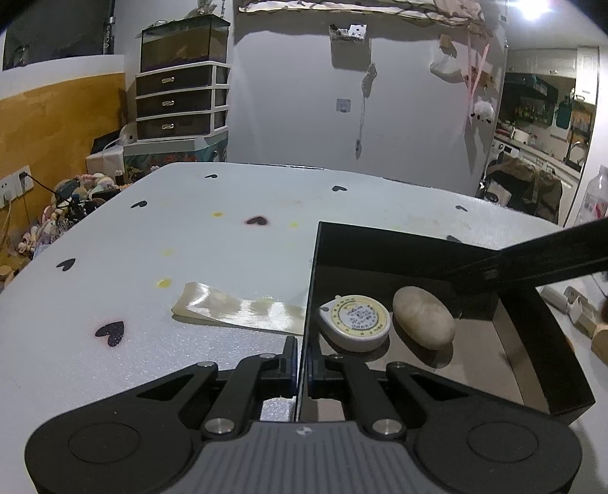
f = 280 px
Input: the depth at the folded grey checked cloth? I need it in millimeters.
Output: No folded grey checked cloth visible.
Input: Depth estimate for the point at x=128, y=122, please. I need it in millimeters.
Output: 1015 millimetres.
Input: Is there a white table in this image?
Output: Yep.
Input: With the point at x=171, y=235 as zero, what's the depth of the point at x=411, y=83? I need it in millimeters.
Output: 519 millimetres.
Input: please estimate depth for the shiny cream packet
I need it in millimeters.
Output: 238 millimetres.
Input: Camera distance of the black open box at x=532, y=323? I need it in millimeters.
Output: 181 millimetres.
